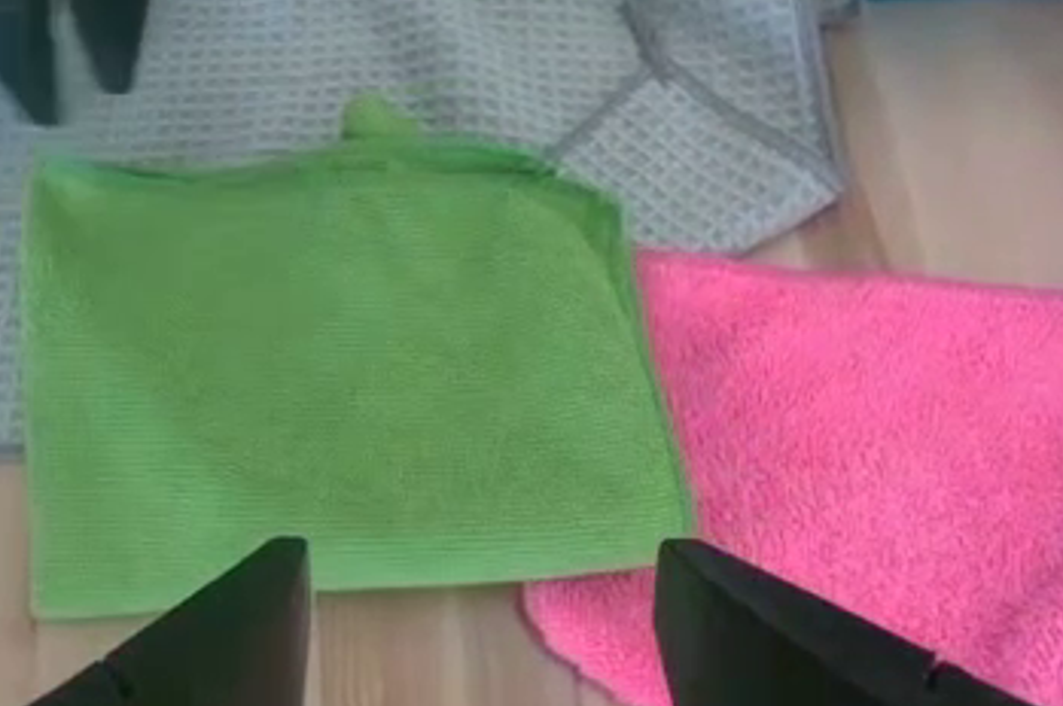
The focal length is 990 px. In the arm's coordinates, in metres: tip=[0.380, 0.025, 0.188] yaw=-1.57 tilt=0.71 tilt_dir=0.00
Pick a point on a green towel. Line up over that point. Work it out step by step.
Green towel: at (339, 372)
Going straight down, the gripper lands at: (423, 694)
Error right in the picture ≈ -0.026 m
Error up in the picture ≈ 0.094 m
Picture right, in the arm's axes = (cos(yaw), sin(yaw)) = (cos(-1.57), sin(-1.57)) = (0.001, -1.000)
Picture up, in the arm's axes = (-sin(yaw), cos(yaw)) = (1.000, 0.001)
Move = error right · picture right + error up · picture up = -0.026 · (0.001, -1.000) + 0.094 · (1.000, 0.001) = (0.094, 0.026) m
Target = tip + move = (0.380, 0.025) + (0.094, 0.026) = (0.474, 0.051) m
Distance to move = √(0.094² + 0.026²) = 0.098 m
Already lined up (within 0.02 m)? 0.098 ≥ 0.02, so no
